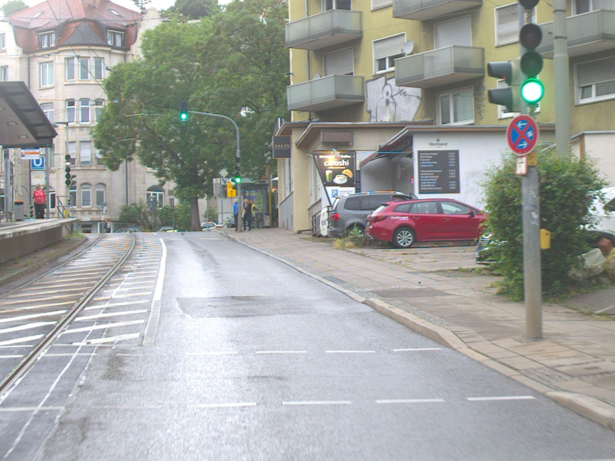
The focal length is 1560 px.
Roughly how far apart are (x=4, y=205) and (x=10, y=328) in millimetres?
29363

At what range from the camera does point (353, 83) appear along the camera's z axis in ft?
216

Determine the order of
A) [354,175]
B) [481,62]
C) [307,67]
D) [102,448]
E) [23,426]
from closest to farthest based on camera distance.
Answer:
1. [102,448]
2. [23,426]
3. [354,175]
4. [481,62]
5. [307,67]

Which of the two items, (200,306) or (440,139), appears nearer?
(200,306)

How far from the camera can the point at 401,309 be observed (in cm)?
2071

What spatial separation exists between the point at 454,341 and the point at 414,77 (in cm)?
4587

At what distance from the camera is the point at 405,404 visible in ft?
37.9

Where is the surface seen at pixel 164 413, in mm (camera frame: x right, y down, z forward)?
(-1021, 1300, 11165)

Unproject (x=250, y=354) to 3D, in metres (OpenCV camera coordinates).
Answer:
(-0.57, 1.23, 15.52)

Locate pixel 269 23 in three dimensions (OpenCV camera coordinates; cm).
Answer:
(-197, -1054, 7991)

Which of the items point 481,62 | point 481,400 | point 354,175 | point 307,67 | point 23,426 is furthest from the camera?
point 307,67

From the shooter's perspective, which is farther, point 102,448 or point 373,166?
point 373,166

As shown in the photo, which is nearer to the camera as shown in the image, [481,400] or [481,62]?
[481,400]

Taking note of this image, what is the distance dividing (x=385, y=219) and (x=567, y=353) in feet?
104

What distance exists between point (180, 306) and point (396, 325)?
4.60 m

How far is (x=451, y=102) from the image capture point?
62.2 metres

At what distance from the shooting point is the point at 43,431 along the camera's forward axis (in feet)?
33.5

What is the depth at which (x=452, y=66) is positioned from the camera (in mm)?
59741

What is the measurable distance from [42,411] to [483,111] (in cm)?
5084

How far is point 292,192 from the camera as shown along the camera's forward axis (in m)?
79.3

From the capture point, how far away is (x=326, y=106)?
69.2 m

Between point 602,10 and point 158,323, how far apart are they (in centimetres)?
3648

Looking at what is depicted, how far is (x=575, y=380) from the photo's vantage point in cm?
1257
